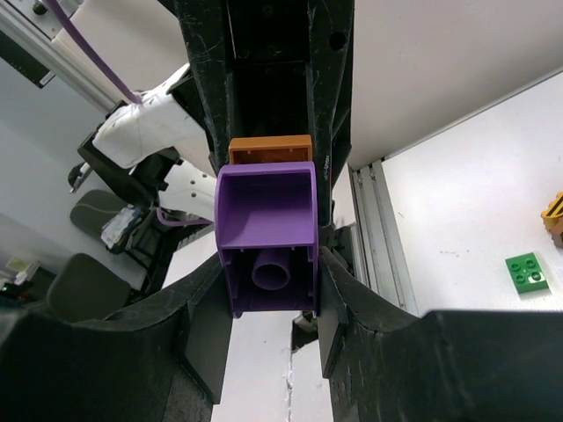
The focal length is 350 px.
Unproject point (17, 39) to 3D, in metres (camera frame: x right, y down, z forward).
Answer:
(-0.469, -0.292, 0.590)

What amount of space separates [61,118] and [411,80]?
2.463m

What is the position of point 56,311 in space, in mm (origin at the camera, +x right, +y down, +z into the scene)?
(-1126, 500, 1653)

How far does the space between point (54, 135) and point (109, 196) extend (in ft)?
1.816

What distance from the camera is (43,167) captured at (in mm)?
2420

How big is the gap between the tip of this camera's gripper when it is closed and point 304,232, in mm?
42

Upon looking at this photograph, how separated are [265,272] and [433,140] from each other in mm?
627

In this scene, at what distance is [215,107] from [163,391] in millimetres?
117

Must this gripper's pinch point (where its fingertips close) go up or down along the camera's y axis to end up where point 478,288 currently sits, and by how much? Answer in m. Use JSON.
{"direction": "down", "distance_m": 0.085}

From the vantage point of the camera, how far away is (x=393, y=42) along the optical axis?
0.605m

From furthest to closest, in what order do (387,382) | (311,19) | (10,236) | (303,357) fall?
1. (10,236)
2. (303,357)
3. (311,19)
4. (387,382)

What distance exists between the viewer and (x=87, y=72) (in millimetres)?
636

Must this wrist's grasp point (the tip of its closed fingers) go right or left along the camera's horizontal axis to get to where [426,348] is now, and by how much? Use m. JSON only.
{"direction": "right", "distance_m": 0.020}

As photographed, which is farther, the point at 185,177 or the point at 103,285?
the point at 103,285

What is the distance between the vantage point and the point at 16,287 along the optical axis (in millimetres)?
2188

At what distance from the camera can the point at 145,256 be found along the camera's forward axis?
277.4 cm

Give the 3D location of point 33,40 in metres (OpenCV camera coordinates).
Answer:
(-0.442, -0.290, 0.591)

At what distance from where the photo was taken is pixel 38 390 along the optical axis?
0.036 m

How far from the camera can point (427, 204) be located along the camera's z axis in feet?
1.889

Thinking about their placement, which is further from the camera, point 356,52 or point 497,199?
point 356,52

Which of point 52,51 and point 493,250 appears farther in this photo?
point 52,51

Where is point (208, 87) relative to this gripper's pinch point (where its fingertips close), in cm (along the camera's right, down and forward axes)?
(-3.0, -7.3, 0.3)

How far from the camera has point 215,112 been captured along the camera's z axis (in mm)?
151

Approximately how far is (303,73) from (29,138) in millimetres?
2892

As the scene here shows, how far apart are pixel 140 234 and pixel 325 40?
2.569 meters

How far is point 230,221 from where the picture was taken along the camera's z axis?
4.54 inches

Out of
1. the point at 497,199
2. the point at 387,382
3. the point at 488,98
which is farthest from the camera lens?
the point at 488,98
